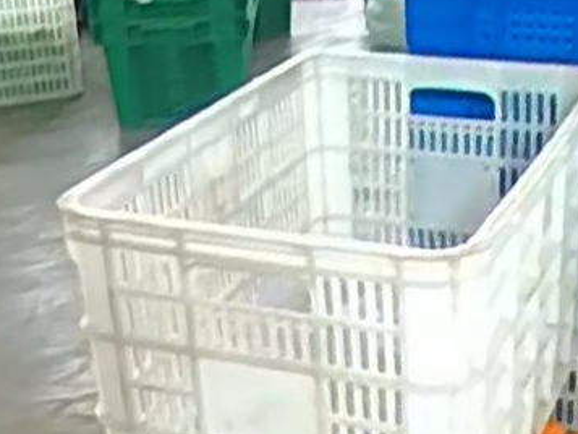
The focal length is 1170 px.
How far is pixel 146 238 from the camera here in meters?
0.865

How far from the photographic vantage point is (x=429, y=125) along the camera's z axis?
115.2 cm

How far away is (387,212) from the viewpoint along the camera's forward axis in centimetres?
125.7

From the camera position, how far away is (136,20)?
228.2cm

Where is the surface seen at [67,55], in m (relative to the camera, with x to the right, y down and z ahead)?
(-0.481, -0.348, 2.587)

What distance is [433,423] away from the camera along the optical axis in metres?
0.819

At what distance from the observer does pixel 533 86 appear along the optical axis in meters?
1.086

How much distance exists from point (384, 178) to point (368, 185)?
0.087 ft

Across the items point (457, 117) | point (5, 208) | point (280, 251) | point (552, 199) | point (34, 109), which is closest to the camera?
point (280, 251)

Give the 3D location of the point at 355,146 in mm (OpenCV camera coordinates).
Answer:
(69, -73, 1222)

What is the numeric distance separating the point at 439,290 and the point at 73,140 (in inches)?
77.89

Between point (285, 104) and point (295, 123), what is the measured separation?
0.033 metres

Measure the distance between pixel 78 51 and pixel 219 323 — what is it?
1.758 metres

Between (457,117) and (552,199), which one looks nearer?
(552,199)

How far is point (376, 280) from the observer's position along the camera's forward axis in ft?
2.593

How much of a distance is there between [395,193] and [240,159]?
0.648ft

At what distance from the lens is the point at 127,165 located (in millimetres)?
937

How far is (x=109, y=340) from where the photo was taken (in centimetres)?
94.0

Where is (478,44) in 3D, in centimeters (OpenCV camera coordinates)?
(18.6, -16.8, 114.7)

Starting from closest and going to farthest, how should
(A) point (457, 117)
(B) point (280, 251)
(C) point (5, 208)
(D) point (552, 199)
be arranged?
(B) point (280, 251) → (D) point (552, 199) → (A) point (457, 117) → (C) point (5, 208)

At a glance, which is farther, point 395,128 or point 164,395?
point 395,128

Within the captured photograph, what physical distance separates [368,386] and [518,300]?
14.2cm

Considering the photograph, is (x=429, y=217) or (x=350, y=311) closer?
(x=350, y=311)
